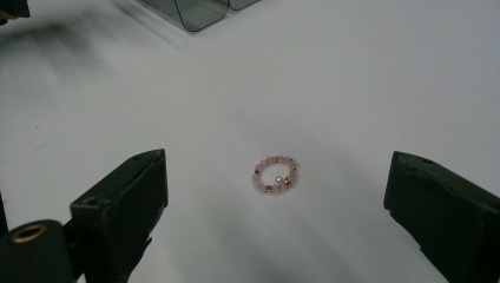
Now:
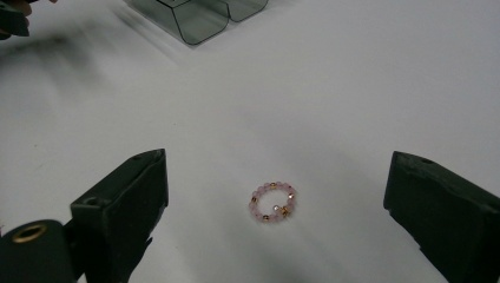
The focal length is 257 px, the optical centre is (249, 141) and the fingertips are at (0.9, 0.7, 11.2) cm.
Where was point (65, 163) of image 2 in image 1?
[67, 143]
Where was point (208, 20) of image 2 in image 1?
[207, 9]
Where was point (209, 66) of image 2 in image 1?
[209, 52]
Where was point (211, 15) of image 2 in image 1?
[211, 4]
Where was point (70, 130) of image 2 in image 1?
[71, 112]
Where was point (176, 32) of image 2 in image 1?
[177, 19]
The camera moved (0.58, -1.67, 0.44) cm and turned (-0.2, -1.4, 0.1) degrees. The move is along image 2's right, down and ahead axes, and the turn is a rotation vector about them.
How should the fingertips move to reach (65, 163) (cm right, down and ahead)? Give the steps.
Match in image 1: (67, 143)
Lens distortion: small
Without the rotation = (67, 143) rotated by (0.2, 1.4, -0.1) degrees = (76, 142)
Disparity in y = 142 - 163 = -21 px
Pixels from centre = 142 - 141 = 1 px
Depth = (focal length * move down - pixels from centre * move ahead) / disparity = (257 * (-1.67) - 1 * 0.44) / (-21) = (-429.19 - 0.44) / (-21) = -429.63 / (-21) = 20.5 cm
Right of the camera ~ -14.9 cm
Down from the camera ~ 1.8 cm
Offset = (right, down, depth) - fingertips = (-14.9, 1.8, 20.5) - (0.9, 0.7, 11.2) = (-15.8, 1.1, 9.3) cm
Would closing now pinch that exact spot? no
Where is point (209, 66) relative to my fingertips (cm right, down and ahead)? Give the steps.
Match in image 1: (209, 52)
Lens distortion: small
Without the rotation = (209, 52) rotated by (0.2, 1.4, -0.1) degrees = (215, 51)
Disparity in y = 51 - 66 = -15 px
Pixels from centre = 51 - 141 = -90 px
Depth = (focal length * move down - pixels from centre * move ahead) / disparity = (257 * (-1.67) - (-90) * 0.44) / (-15) = (-429.19 - (-39.6)) / (-15) = -389.59 / (-15) = 26.0 cm
Right of the camera = (x - centre x) * depth / focal length = (209 - 249) * 26.0 / 257 = -4.0 cm
Down from the camera = (y - centre y) * depth / focal length = (66 - 141) * 26.0 / 257 = -7.6 cm
Offset = (right, down, depth) - fingertips = (-4.0, -7.6, 26.0) - (0.9, 0.7, 11.2) = (-4.9, -8.3, 14.8) cm
Would closing now pinch that exact spot? no
